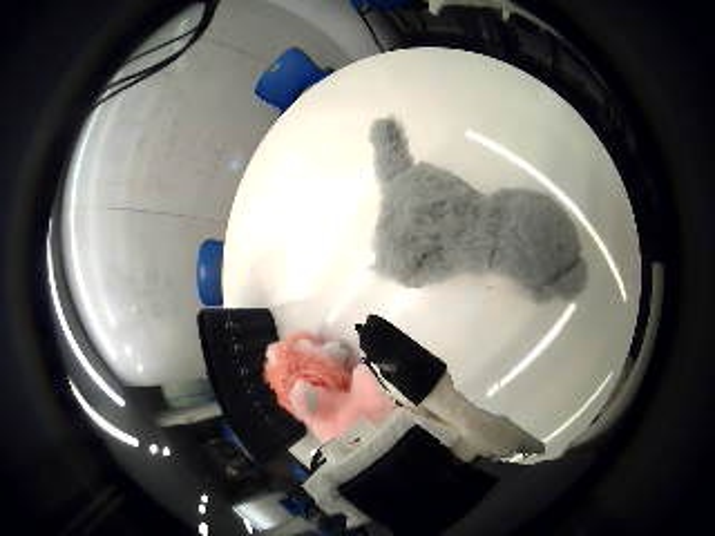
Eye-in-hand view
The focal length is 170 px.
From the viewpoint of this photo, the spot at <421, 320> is 15.4 cm away.
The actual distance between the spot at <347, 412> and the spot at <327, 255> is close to 18.3 cm.
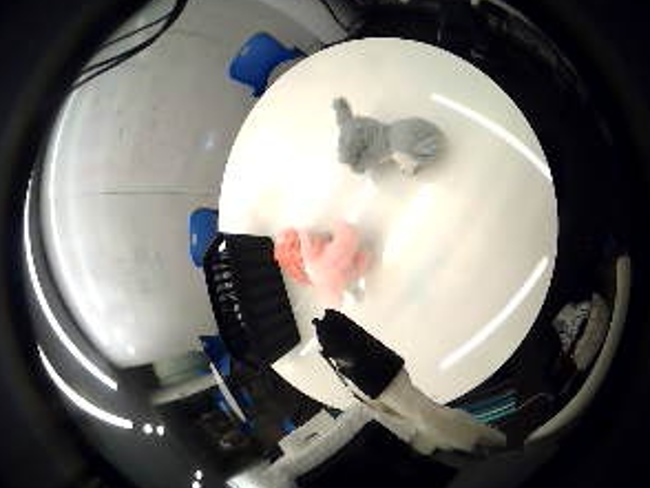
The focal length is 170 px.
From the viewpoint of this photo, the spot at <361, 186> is 27.4 cm away.
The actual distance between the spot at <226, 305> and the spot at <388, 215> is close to 59.6 cm.
